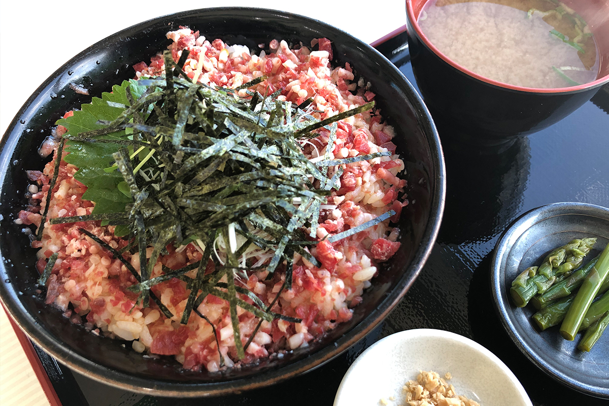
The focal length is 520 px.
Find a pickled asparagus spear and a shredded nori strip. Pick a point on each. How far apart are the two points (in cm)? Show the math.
Pickled asparagus spear: at (551, 269), depth ≈ 23.1 cm
Shredded nori strip: at (52, 187), depth ≈ 22.1 cm
Difference across the image ≈ 22.1 cm
Depth difference = 23.1 - 22.1 = 1.0 cm
Distance = √(difference across the image² + depth difference²) = √(22.1² + 1.0²) = 22.1 cm
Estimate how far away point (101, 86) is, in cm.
25.1
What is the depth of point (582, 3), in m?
0.26
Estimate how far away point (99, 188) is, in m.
0.21
